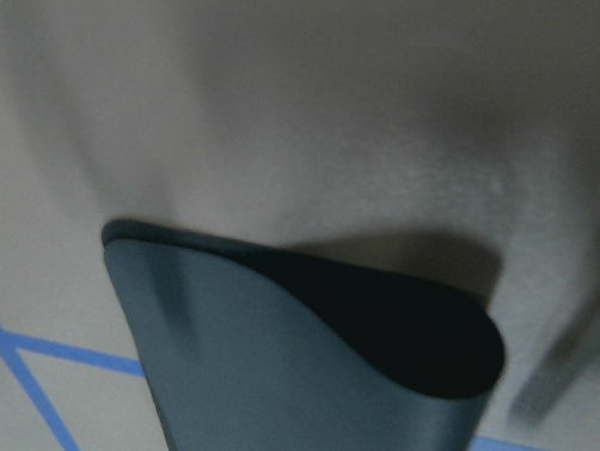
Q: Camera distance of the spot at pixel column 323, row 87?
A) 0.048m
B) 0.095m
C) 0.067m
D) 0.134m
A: B)
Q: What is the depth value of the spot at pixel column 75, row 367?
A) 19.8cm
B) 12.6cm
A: A)
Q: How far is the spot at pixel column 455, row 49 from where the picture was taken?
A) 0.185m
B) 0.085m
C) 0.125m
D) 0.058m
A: B)
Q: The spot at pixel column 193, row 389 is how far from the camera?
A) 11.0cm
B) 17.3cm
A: B)
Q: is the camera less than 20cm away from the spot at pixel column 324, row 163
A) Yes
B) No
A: A)
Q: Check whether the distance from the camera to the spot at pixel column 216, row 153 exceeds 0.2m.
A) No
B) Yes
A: A)
